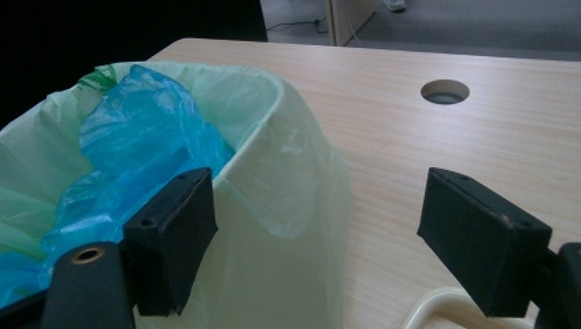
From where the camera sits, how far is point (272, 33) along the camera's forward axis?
2.149 m

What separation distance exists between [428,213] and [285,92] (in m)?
0.075

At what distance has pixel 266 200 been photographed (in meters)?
0.122

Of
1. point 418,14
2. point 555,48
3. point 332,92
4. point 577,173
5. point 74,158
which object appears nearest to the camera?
point 74,158

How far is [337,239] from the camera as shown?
0.238 metres

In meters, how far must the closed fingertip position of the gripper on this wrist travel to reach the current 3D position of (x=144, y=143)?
0.091

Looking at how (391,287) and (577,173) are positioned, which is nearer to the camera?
(391,287)

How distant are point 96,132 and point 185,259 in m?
0.109

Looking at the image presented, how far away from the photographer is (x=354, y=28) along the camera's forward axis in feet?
6.094

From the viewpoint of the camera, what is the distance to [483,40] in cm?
155.8

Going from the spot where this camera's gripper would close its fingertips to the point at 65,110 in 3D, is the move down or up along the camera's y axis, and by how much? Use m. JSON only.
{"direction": "up", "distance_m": 0.041}

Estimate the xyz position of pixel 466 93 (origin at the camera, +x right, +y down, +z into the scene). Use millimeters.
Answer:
(199, -80, 334)

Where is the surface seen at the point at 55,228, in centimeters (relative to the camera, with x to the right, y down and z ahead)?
(-14.3, 3.9, 18.0)

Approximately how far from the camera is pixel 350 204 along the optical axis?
258 millimetres

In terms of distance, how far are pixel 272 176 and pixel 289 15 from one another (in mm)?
2488

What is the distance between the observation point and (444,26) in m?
1.742

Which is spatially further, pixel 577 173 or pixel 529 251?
pixel 577 173

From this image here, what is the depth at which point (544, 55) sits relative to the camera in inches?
54.12

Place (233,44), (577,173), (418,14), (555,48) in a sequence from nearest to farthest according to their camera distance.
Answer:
(577,173), (233,44), (555,48), (418,14)

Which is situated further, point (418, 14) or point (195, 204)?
point (418, 14)

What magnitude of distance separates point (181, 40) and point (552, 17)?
1.954m

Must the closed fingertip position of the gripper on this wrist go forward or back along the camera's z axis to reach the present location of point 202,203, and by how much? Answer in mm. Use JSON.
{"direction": "back", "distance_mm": 33}

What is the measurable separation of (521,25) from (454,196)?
2.068m

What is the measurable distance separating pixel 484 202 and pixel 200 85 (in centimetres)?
14.8

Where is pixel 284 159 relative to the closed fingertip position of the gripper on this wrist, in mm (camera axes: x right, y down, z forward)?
(-11, -9, 16)

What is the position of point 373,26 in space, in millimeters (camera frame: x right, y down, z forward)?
(536, -886, 1908)

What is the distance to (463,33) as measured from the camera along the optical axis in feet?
5.400
